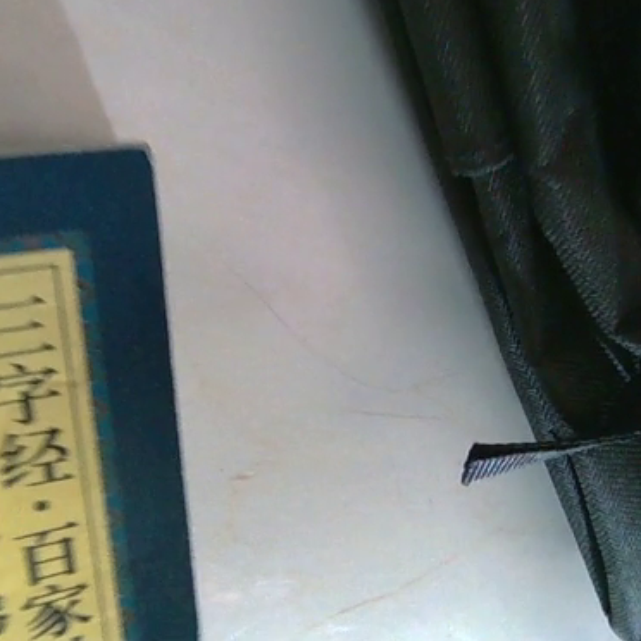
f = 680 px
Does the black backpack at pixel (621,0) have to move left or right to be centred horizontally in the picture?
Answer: Left
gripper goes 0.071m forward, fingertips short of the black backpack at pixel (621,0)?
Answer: No
